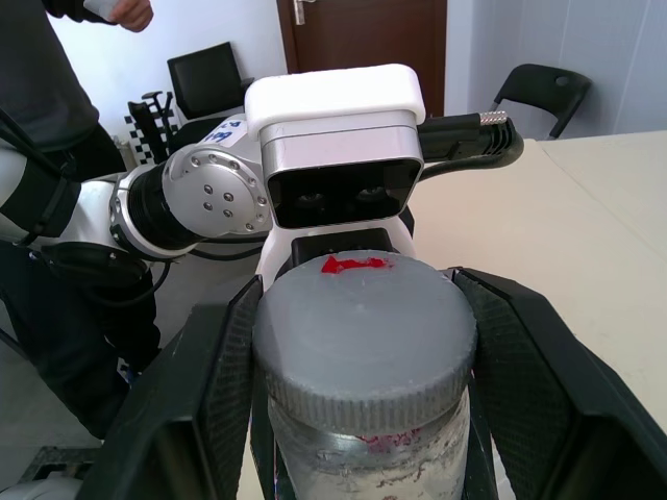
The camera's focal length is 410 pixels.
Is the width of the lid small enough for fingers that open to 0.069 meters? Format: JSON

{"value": true}

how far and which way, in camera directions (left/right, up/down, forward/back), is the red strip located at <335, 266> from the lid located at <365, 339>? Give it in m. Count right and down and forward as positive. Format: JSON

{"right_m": -0.005, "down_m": -0.013, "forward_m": 0.023}

